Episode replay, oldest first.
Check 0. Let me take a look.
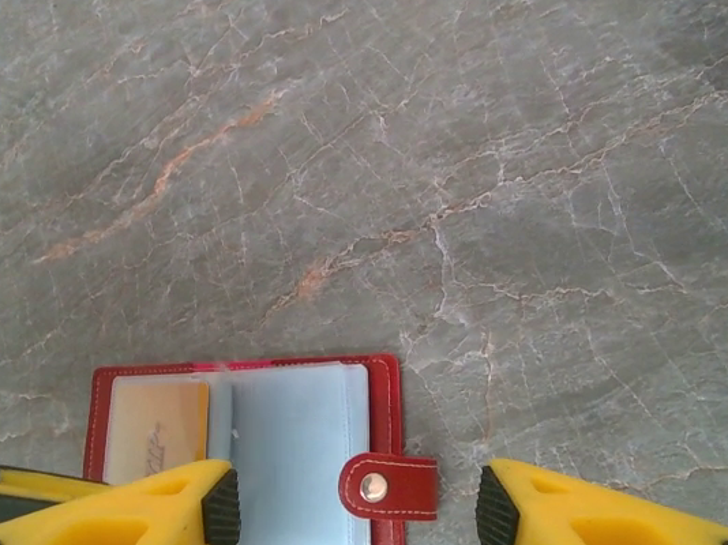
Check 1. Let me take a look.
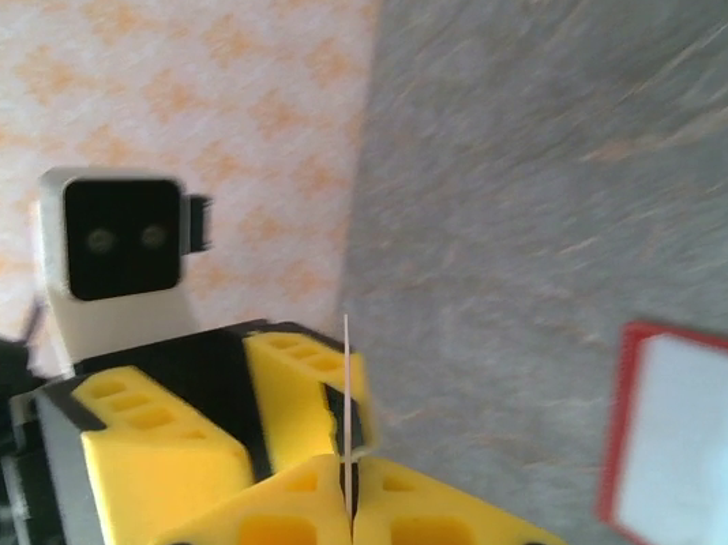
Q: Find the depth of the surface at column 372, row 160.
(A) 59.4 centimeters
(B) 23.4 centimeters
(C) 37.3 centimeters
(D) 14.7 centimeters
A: (A)
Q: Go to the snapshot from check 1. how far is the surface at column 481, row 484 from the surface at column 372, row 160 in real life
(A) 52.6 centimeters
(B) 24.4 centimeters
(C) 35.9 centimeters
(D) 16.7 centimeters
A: (C)
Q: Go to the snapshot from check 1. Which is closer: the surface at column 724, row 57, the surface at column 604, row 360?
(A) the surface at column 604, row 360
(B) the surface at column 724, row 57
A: (B)
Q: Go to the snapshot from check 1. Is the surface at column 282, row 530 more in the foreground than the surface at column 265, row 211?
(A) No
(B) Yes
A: (B)
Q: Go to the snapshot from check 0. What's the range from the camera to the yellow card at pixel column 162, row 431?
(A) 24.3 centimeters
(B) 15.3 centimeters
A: (A)
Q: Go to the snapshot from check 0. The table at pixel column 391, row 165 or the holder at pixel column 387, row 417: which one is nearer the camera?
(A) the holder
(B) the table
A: (A)
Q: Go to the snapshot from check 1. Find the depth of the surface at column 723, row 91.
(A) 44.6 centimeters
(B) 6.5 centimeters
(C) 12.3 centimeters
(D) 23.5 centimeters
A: (D)
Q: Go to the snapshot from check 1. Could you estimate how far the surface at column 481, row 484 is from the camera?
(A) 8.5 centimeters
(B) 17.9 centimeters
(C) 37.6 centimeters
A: (C)
